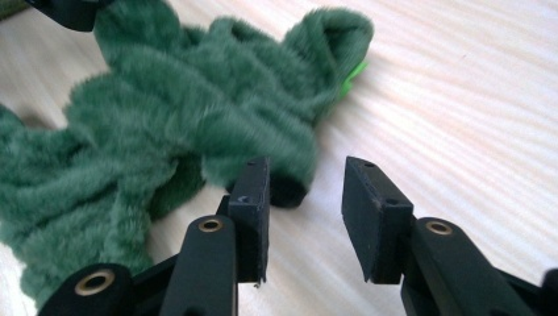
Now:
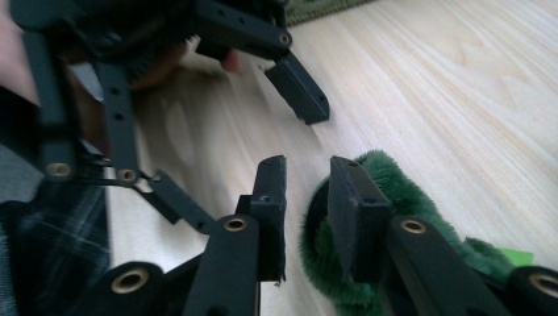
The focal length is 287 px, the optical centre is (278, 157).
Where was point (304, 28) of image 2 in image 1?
[13, 20]
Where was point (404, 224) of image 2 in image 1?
on the gripper
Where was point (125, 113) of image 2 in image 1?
moved
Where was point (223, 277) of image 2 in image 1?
on the gripper
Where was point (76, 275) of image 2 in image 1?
out of view
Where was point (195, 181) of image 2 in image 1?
out of view
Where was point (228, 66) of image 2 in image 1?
out of view
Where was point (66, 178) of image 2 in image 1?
moved
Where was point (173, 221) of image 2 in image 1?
moved
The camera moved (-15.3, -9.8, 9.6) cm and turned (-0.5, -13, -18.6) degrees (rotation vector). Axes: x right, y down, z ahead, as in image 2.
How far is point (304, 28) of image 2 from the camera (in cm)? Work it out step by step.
In image 1: (13, 20)
Lens distortion: small
Without the rotation = (13, 20) rotated by (0.5, 13, 18.6) degrees = (159, -21)
Parallax in x = 159 - 304 = -145 px
Pixels from centre = 159 - 278 = -119 px
Depth = (focal length * move right - pixels from centre * move ahead) / parallax = (287 * (-15.3) - (-119) * 9.6) / (-145) = (-4391.1 - (-1142.4)) / (-145) = -3248.7 / (-145) = 22.4 cm
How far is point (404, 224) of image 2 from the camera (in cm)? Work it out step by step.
In image 1: it moves with the camera, so can't triangulate
Depth by eye ~ 6.9 cm
